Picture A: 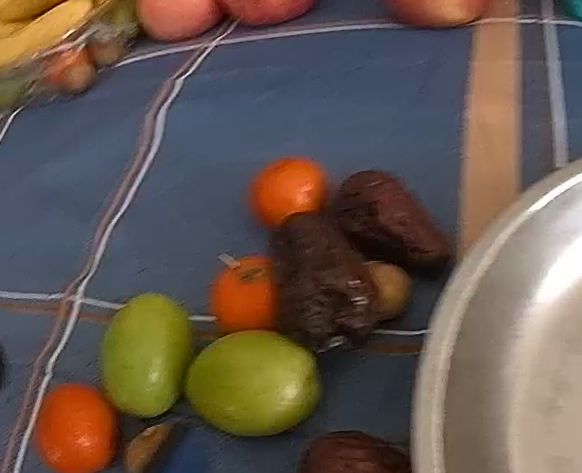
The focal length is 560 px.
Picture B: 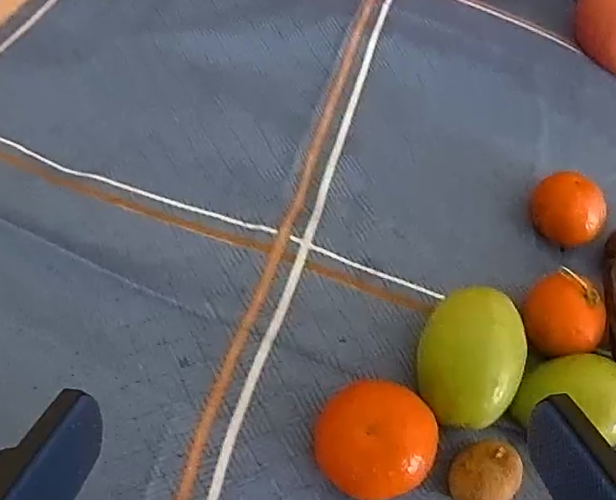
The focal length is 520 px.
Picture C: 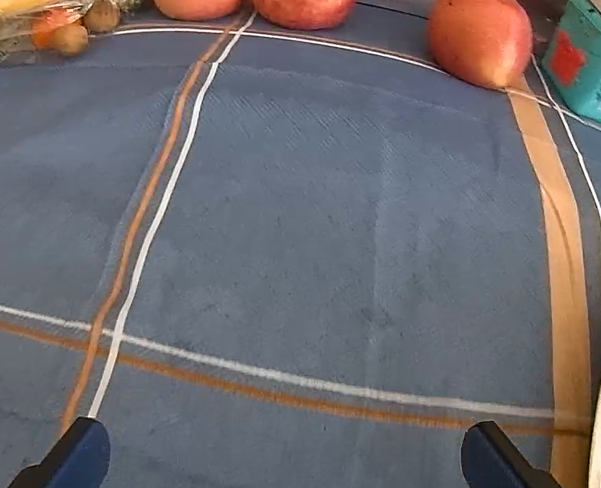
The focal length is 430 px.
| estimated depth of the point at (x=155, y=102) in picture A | 37.0 cm |
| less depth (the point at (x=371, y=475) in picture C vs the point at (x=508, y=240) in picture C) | the point at (x=371, y=475) in picture C |
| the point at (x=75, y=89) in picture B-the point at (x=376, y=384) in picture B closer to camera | the point at (x=376, y=384) in picture B |
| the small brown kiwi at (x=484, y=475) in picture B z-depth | 15.2 cm |
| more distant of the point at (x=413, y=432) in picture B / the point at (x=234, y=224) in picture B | the point at (x=234, y=224) in picture B |
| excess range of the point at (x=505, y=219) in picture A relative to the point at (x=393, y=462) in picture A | 2.9 cm |
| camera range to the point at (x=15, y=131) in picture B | 21.3 cm |
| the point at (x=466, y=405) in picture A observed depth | 16.4 cm |
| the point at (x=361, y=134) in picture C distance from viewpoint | 22.0 cm |
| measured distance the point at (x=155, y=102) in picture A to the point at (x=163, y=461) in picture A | 31.5 cm |
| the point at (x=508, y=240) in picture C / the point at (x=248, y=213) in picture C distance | 12.7 cm |
